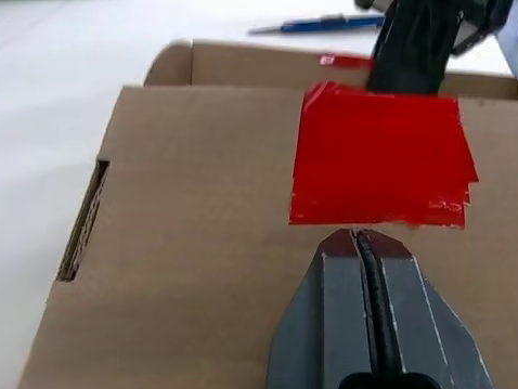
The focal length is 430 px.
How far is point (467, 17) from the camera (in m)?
0.18
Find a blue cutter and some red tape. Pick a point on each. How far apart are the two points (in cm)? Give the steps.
Blue cutter: at (315, 24), depth ≈ 36.9 cm
Red tape: at (383, 158), depth ≈ 12.3 cm
Gap in the image plane ≈ 15.4 cm
Depth gap = 36.9 - 12.3 = 24.6 cm
Distance = sqrt(gap in the image plane^2 + depth gap^2) = sqrt(15.4^2 + 24.6^2) = 29.0 cm
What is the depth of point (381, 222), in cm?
11.1
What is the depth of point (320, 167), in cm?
12.2
